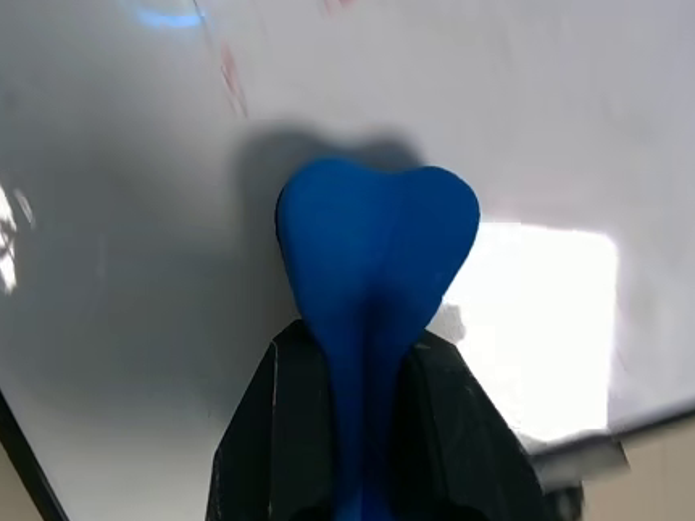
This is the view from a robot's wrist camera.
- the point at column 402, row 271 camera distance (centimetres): 10.9
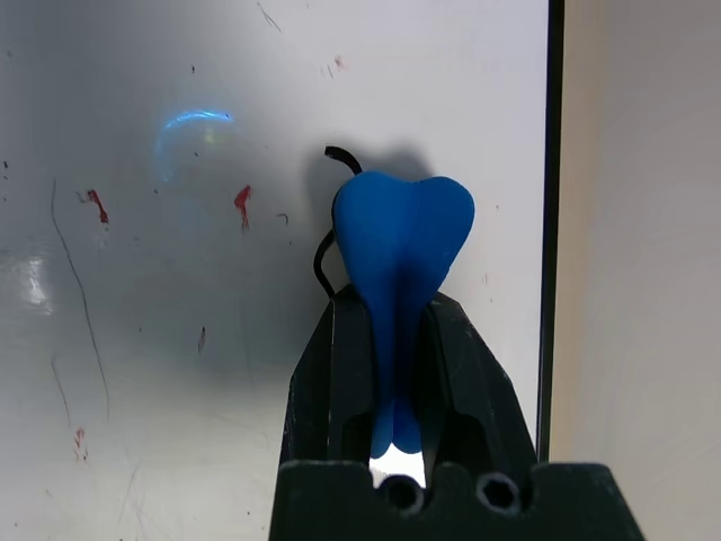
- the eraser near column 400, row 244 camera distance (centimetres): 11.1
